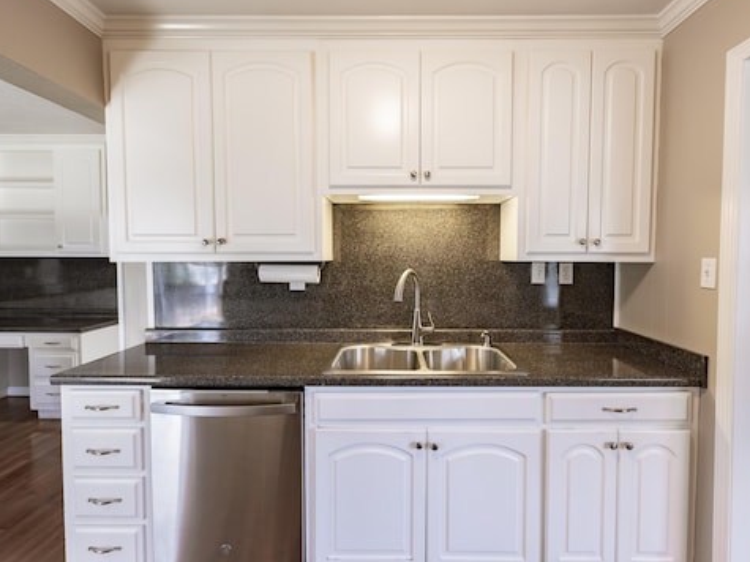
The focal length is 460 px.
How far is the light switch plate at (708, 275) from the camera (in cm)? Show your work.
Endpoints: (709, 257), (708, 289)
Actual span ≈ 12.1 cm
Span in pixels = sqrt((709 - 708)^2 + (289 - 257)^2) = 32 px
Depth = focal length * actual span / span in pixels = 460 * 12.1 / 32 = 173.9 cm
